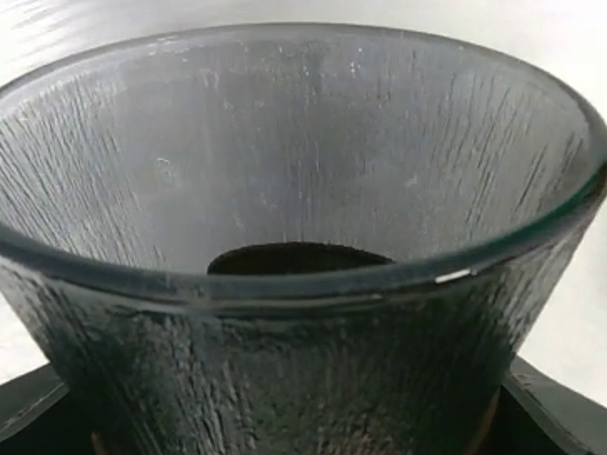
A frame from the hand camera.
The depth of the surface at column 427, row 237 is 12 cm.
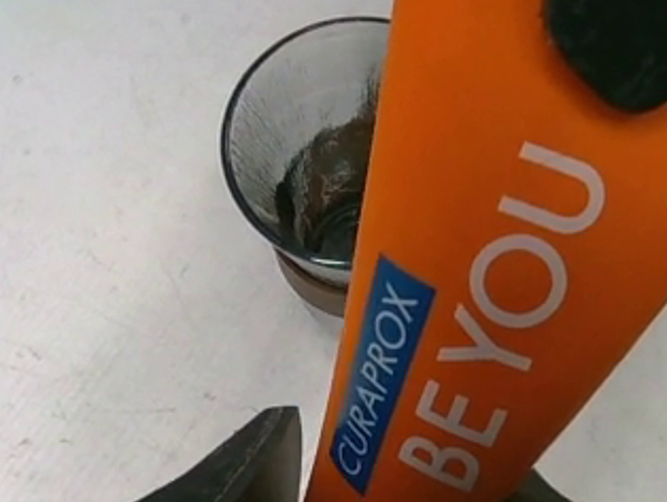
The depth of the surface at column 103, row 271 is 39 cm.
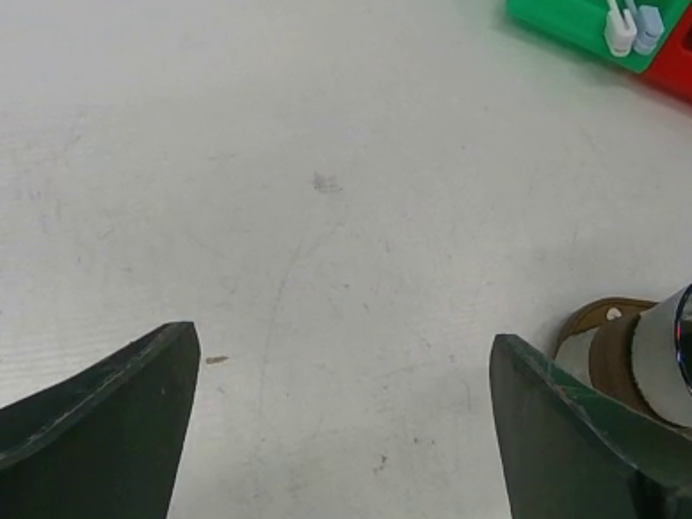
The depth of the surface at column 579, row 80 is 54 cm.
